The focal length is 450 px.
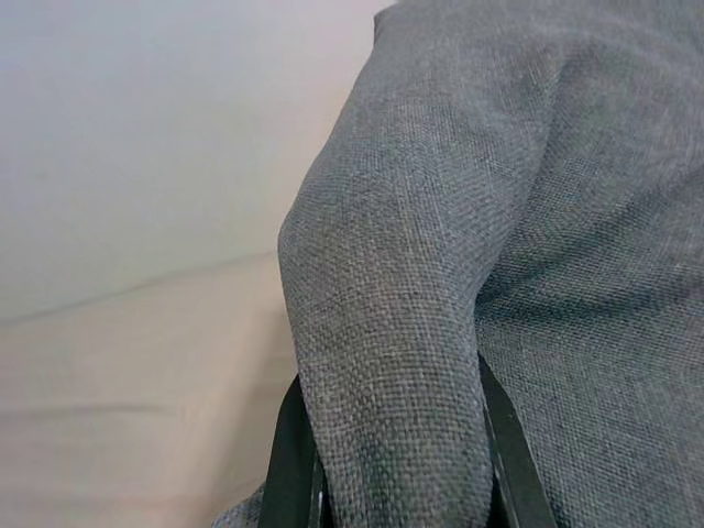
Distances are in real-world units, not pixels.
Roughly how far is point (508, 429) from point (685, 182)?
9.3 centimetres

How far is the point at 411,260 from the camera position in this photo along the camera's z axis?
0.073 m

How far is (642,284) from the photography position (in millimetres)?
106

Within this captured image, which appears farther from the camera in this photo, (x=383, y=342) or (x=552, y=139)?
(x=552, y=139)

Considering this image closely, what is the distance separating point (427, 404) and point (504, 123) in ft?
0.235

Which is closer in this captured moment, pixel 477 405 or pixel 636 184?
pixel 477 405

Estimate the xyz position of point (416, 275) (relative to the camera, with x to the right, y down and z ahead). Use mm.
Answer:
(10, 2, 72)

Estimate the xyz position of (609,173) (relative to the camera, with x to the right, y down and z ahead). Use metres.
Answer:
(0.065, -0.023, 0.114)

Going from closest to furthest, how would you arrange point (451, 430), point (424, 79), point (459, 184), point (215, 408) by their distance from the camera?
1. point (451, 430)
2. point (459, 184)
3. point (424, 79)
4. point (215, 408)

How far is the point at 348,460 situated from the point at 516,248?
6.7cm

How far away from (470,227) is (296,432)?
0.048 meters

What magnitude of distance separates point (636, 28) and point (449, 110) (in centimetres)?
9.2

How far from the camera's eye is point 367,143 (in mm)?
95

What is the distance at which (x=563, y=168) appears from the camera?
0.374 feet

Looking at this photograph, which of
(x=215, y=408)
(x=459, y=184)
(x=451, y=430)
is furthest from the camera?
(x=215, y=408)

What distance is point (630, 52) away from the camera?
133 millimetres

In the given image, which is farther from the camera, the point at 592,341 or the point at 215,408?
the point at 215,408

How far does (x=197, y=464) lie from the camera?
507 mm

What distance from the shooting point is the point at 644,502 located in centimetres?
8.0

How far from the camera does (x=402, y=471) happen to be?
6.1 centimetres

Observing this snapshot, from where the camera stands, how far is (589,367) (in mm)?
99

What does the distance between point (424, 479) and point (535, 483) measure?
0.017 m

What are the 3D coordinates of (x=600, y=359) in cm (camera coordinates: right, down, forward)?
(5.4, 2.1, 10.0)
